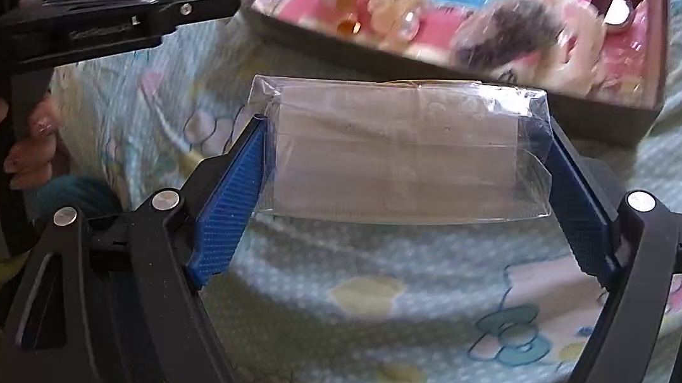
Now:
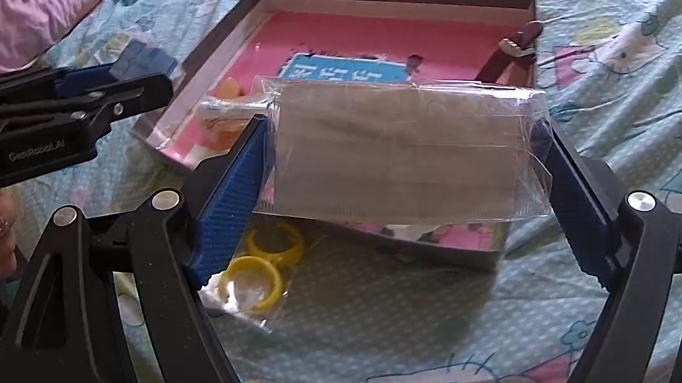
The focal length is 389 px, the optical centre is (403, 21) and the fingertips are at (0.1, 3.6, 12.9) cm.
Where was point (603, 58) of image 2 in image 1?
out of view
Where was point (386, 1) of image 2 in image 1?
out of view
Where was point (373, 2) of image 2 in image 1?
out of view
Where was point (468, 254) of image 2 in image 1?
[619, 117]
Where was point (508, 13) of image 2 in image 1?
out of view
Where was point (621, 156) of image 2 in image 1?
out of view
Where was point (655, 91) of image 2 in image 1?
out of view
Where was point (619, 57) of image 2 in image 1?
out of view
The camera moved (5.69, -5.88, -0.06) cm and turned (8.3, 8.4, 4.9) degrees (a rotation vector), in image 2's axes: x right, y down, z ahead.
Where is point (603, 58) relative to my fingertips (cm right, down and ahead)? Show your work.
Same point in image 1: out of view, so can't triangulate
Depth ≈ 28.3 cm
Right of the camera ≈ 16.1 cm
Down from the camera ≈ 3.0 cm
Offset = (right, down, depth) - fingertips = (16.1, 3.0, 28.3) - (0.1, 3.6, 12.9) = (16.0, -0.6, 15.4) cm
If I closed now, would that point be between the fingertips? no
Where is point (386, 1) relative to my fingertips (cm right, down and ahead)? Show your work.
Same point in image 1: out of view, so can't triangulate
Depth ≈ 38.3 cm
Right of the camera = (x - centre x) * depth / focal length = (386 - 403) * 38.3 / 389 = -1.7 cm
Down from the camera = (y - centre y) * depth / focal length = (1 - 21) * 38.3 / 389 = -2.0 cm
Offset = (right, down, depth) - fingertips = (-1.7, -2.0, 38.3) - (0.1, 3.6, 12.9) = (-1.8, -5.6, 25.4) cm
If I closed now, would that point be between the fingertips? no
